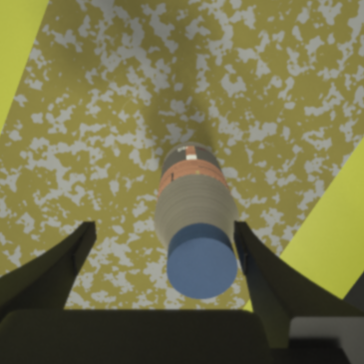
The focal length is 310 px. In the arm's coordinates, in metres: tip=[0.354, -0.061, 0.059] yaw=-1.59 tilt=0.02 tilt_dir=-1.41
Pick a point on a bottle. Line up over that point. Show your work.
Bottle: at (196, 222)
Spot straight below the gripper: (166, 206)
Offset right in the picture: about 0.015 m
Offset up in the picture: about 0.000 m
Picture right, in the arm's axes = (cos(yaw), sin(yaw)) = (cos(-1.59), sin(-1.59)) = (-0.019, -1.000)
Picture up, in the arm's axes = (-sin(yaw), cos(yaw)) = (1.000, -0.019)
Move = offset right * picture right + offset up * picture up = 0.015 * (-0.019, -1.000) + 0.000 * (1.000, -0.019) = (0.000, -0.015) m
New position = tip + move = (0.354, -0.061) + (0.000, -0.015) = (0.354, -0.076) m
Length of the move = sqrt(0.000^2 + (-0.015)^2) = 0.015 m
Lined up already (within 0.02 m)? 0.015 < 0.02, so yes
